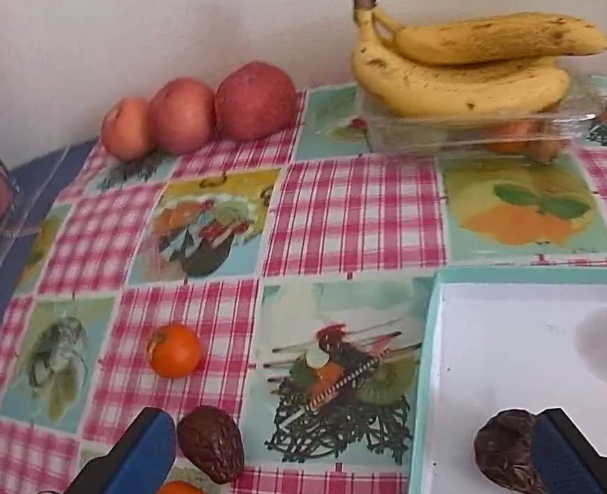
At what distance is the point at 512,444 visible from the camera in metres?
0.149

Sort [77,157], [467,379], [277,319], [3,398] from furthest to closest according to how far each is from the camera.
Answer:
[77,157] → [3,398] → [277,319] → [467,379]

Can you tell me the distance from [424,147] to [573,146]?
0.137 metres

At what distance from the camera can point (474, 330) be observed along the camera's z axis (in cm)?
21.7

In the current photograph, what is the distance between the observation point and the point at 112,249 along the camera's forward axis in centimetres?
34.6

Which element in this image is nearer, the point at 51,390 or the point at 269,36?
the point at 51,390

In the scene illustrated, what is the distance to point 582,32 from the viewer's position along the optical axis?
0.240 m

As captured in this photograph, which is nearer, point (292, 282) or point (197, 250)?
point (292, 282)

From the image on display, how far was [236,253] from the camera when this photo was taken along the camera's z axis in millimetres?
302

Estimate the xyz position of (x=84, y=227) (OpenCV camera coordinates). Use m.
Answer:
(-0.215, -0.023, 0.382)

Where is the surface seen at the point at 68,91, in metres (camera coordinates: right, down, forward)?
(-0.307, -0.206, 0.471)

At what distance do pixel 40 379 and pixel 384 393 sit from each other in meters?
0.269

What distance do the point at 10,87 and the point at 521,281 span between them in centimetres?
63.7

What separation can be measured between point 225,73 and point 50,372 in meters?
0.340

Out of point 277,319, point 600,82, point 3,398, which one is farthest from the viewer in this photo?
point 600,82

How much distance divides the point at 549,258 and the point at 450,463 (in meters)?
0.136

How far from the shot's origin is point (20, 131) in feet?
1.713

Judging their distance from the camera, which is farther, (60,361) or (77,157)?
(77,157)

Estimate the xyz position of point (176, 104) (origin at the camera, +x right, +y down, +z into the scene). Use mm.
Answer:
(-122, -136, 380)

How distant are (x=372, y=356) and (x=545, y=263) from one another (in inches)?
4.67

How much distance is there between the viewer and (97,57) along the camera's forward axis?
434 mm

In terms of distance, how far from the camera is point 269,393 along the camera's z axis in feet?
0.765

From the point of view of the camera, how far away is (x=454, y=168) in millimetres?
302
